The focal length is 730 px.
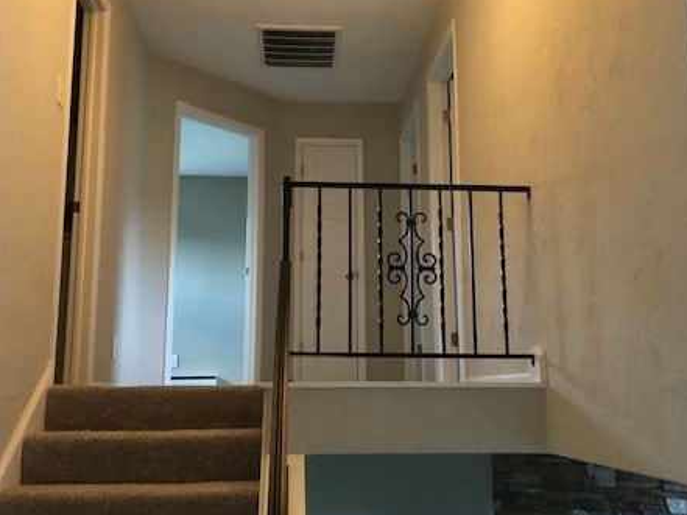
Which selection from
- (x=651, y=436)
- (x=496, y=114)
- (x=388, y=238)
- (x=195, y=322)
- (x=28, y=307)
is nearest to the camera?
(x=651, y=436)

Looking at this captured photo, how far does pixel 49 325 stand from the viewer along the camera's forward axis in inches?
129

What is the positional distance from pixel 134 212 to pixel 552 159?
307 centimetres

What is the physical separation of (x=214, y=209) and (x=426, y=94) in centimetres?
428

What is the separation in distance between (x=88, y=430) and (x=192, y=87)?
3424 millimetres

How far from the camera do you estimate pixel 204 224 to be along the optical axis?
353 inches

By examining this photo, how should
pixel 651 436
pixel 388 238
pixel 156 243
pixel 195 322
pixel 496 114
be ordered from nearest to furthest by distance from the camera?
1. pixel 651 436
2. pixel 496 114
3. pixel 156 243
4. pixel 388 238
5. pixel 195 322

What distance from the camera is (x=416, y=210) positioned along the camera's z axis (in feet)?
20.3

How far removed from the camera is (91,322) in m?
3.97

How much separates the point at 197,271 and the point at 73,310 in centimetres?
497

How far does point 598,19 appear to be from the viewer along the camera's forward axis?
256cm

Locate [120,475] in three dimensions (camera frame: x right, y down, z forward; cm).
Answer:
(-85, 83, 282)

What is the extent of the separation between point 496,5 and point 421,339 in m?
2.89

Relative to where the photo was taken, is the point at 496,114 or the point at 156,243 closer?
the point at 496,114

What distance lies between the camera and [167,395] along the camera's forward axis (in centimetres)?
317

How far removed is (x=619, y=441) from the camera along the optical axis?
244 cm

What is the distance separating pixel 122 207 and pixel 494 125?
7.91 ft

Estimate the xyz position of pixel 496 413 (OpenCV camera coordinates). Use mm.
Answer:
(635, 646, 3062)

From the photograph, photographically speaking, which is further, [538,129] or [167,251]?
[167,251]

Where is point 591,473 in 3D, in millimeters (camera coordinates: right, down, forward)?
(1803, 1574, 5374)

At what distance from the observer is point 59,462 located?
2836 millimetres

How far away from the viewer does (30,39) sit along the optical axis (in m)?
2.97

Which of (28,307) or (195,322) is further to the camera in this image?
(195,322)
